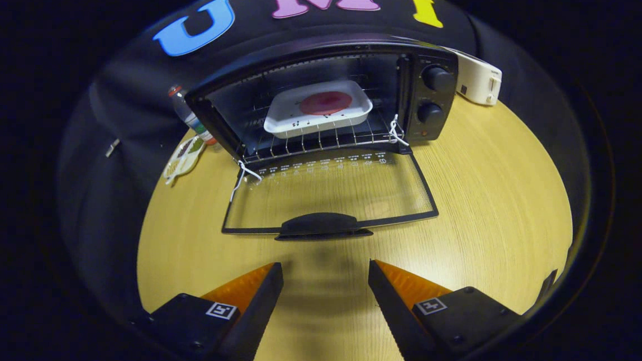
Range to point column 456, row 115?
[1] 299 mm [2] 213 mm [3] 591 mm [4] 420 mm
[1] 299 mm
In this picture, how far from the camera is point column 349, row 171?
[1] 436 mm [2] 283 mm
[2] 283 mm
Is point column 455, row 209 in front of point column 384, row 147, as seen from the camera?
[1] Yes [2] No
[1] Yes
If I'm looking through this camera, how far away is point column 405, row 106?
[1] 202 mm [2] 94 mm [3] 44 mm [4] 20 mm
[1] 202 mm
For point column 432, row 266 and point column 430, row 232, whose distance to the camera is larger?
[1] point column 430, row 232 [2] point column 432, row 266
[1] point column 430, row 232
